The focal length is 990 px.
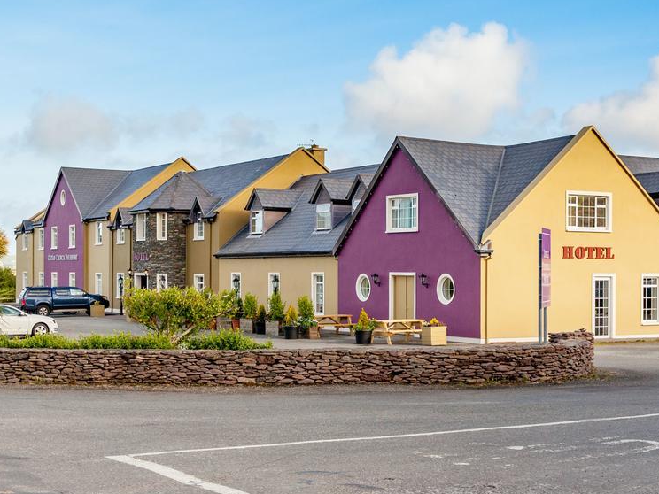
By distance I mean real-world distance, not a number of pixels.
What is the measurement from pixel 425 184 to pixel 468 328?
5.77 metres

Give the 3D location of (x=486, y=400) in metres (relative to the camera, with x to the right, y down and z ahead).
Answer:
(3.14, 3.06, 19.83)

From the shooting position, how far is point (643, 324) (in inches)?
1520

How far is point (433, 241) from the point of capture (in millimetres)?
36460

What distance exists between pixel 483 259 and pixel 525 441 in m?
20.3

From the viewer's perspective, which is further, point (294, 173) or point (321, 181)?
point (294, 173)

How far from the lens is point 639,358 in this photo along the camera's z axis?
30623 mm

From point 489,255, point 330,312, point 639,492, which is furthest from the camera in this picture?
point 330,312

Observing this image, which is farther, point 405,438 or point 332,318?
point 332,318

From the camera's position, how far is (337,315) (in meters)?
40.9

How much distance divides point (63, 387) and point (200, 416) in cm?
605

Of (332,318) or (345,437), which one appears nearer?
(345,437)

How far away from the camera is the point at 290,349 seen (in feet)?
73.7

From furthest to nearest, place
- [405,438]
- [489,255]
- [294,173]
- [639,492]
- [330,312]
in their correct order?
[294,173]
[330,312]
[489,255]
[405,438]
[639,492]

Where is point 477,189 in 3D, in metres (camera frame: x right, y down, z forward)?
(5.56, -2.14, 37.13)

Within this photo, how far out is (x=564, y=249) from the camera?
36.6 meters

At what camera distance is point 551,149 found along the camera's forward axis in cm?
3724

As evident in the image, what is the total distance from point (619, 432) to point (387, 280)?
78.6 ft

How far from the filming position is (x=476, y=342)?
34.2 metres

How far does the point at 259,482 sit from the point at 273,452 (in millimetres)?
2035

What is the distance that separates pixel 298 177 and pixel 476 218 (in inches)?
865

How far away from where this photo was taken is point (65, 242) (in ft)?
227

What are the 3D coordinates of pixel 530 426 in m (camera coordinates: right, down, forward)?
(3.17, 2.83, 15.73)
